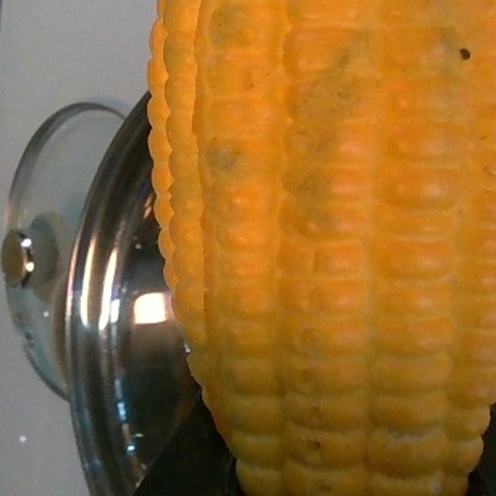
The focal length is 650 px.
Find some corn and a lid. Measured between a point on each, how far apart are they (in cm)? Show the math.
Corn: pixel (348, 62), depth ~ 6.4 cm
Lid: pixel (60, 159), depth ~ 52.3 cm
Difference across the image ~ 18.7 cm
Depth difference = 52.3 - 6.4 = 45.9 cm
Straight-line distance = sqrt(difference across the image**2 + depth difference**2) = sqrt(18.7**2 + 45.9**2) = 49.6 cm
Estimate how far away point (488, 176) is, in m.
0.07
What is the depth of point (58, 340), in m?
0.32
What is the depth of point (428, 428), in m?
0.07
